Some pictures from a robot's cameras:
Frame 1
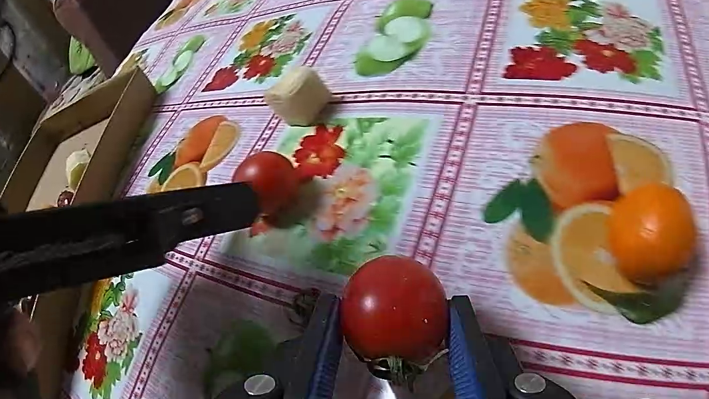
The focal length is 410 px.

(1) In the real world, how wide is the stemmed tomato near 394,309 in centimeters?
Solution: About 3.2 cm
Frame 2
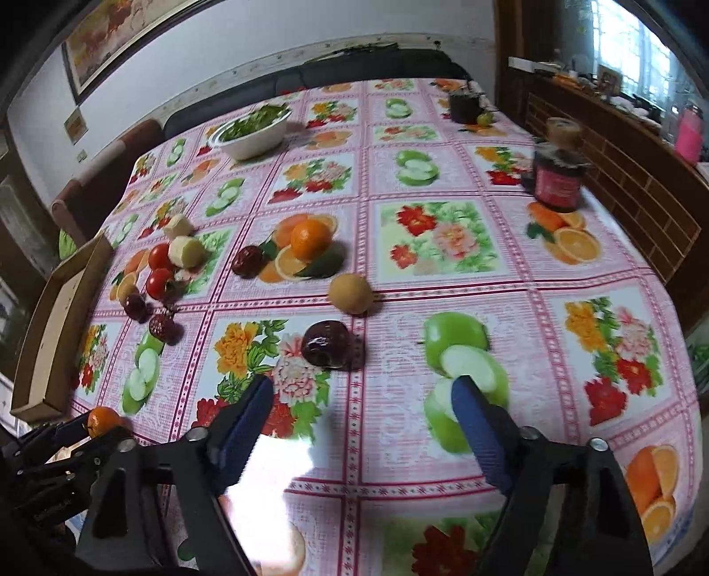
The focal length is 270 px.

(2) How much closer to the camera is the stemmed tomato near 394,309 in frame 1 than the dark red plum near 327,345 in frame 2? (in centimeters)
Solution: 3.8 cm
